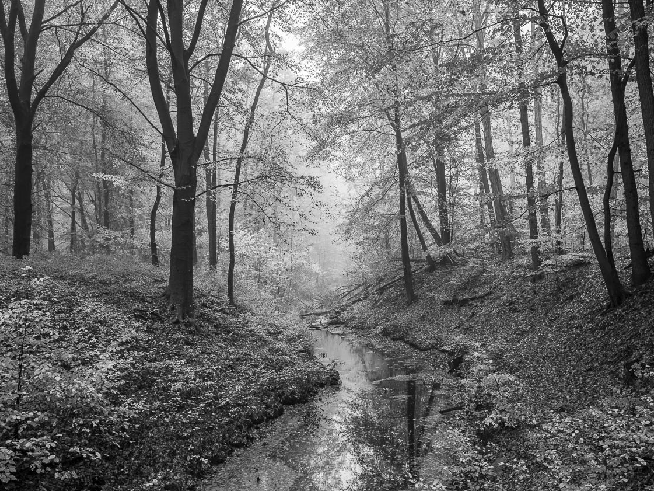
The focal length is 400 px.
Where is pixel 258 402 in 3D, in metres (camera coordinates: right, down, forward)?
(-1.36, 3.14, 8.08)

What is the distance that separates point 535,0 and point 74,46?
13.3 metres

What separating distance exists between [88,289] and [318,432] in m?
7.20

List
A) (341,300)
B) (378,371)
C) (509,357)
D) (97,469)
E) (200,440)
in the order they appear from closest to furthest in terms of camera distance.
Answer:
(97,469) → (200,440) → (509,357) → (378,371) → (341,300)

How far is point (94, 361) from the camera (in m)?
6.32

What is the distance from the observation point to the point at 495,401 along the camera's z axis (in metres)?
7.55

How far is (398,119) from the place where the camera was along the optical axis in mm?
16831

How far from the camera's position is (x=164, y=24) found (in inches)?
391

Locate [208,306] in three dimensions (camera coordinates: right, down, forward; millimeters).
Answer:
(-3945, 2042, 13508)

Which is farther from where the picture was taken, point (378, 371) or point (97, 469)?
point (378, 371)

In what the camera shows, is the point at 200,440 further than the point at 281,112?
No

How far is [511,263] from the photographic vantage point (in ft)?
57.2

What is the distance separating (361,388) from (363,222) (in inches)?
440

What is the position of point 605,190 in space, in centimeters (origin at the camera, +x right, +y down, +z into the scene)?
(696, -139, 997)

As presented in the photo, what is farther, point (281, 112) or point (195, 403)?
point (281, 112)

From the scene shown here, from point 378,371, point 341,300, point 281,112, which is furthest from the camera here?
point 341,300

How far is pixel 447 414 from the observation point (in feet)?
27.0

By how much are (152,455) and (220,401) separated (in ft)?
6.66

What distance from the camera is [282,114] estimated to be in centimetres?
1457

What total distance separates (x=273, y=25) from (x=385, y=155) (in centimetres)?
782

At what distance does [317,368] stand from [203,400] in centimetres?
447

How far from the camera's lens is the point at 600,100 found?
2349 centimetres

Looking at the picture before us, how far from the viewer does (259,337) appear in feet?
42.1
